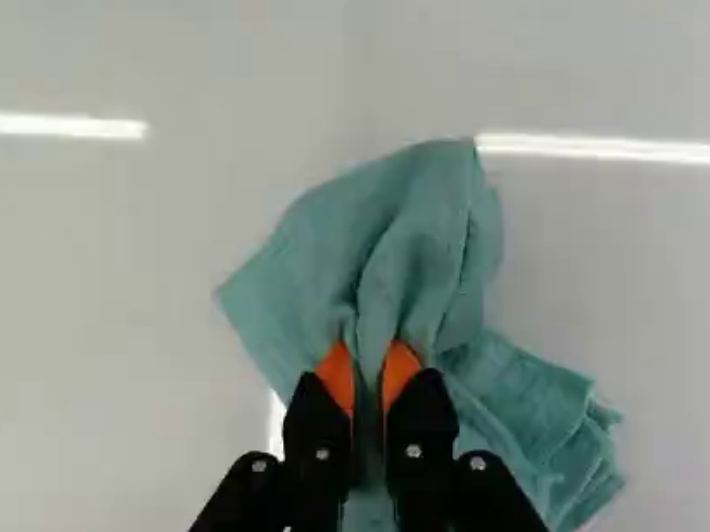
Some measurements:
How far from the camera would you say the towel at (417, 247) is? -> Around 15.5 cm.
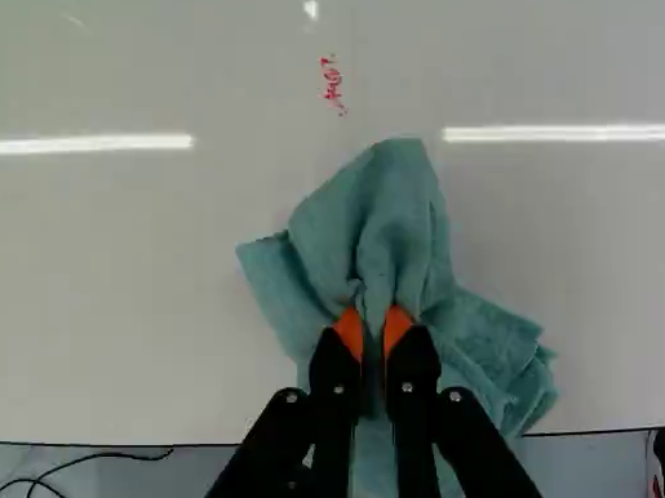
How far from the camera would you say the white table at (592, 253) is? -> Around 18.8 cm.
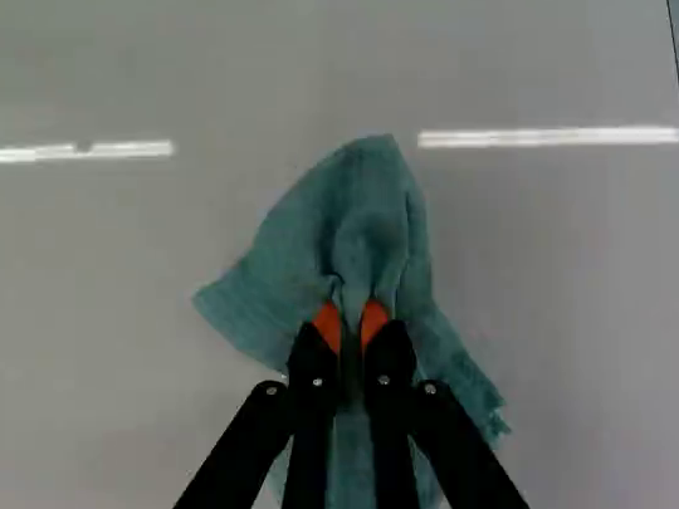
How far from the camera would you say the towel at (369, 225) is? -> Around 16.0 cm.
